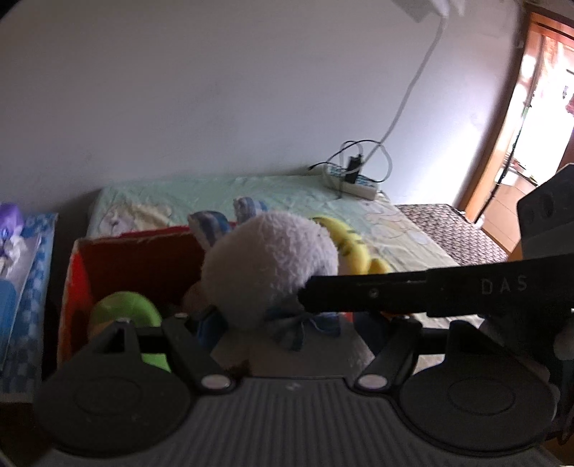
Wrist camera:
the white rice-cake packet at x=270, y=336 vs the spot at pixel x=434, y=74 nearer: can't see any white rice-cake packet
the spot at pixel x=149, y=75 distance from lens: 412 mm
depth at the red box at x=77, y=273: 181 mm
